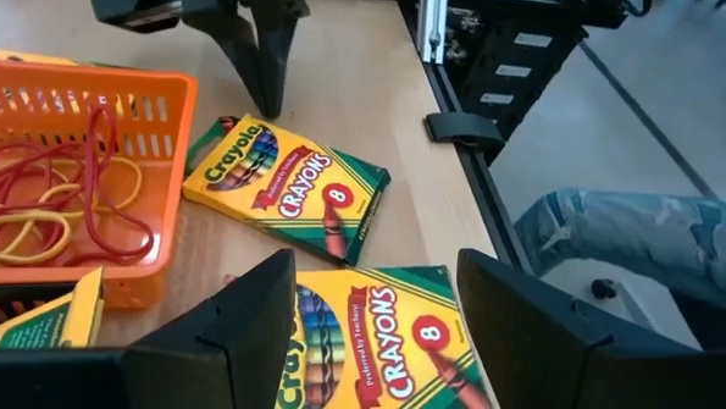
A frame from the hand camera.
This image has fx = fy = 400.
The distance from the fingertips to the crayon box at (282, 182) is 13cm.
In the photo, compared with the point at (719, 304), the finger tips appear higher.
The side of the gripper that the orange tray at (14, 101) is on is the left.
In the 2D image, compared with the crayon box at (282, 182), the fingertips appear lower.
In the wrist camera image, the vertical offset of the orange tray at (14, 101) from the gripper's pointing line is 3cm up.
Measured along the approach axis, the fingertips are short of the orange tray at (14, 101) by 10cm.
